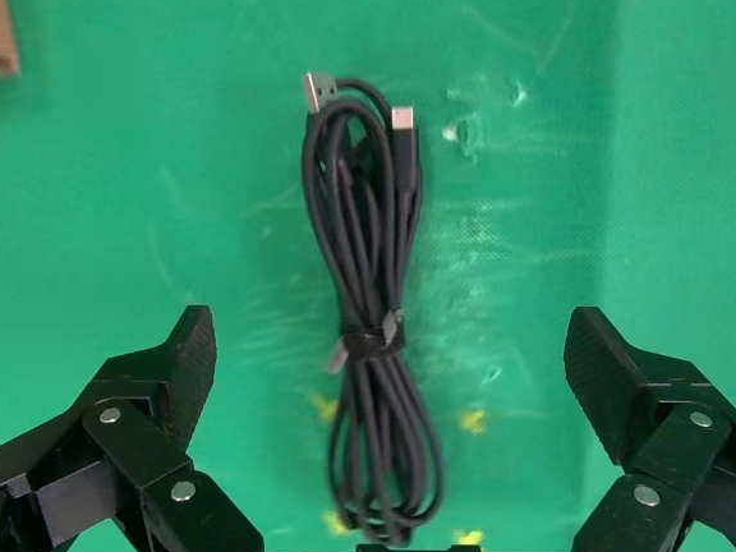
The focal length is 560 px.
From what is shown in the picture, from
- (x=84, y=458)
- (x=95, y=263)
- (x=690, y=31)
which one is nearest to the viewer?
(x=84, y=458)

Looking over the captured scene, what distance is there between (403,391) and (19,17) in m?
0.223

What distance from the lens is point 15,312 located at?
27.1 cm

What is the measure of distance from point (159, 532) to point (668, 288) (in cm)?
19.2

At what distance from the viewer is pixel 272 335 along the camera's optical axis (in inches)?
9.62

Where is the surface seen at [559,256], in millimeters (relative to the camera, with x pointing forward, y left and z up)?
(211, -72, 7)

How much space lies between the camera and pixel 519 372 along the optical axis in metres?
0.225

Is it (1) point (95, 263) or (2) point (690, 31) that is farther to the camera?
(1) point (95, 263)

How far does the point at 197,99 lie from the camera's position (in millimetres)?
226

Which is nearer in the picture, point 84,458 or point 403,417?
point 84,458

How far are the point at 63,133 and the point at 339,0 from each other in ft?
0.439

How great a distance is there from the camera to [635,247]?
0.205 metres

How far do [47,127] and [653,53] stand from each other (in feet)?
0.799

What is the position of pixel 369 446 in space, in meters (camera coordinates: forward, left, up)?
(0.218, -0.001, -0.067)

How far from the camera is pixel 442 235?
21.8 centimetres

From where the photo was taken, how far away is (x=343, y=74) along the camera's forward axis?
0.212 metres

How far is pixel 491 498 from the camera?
0.793ft
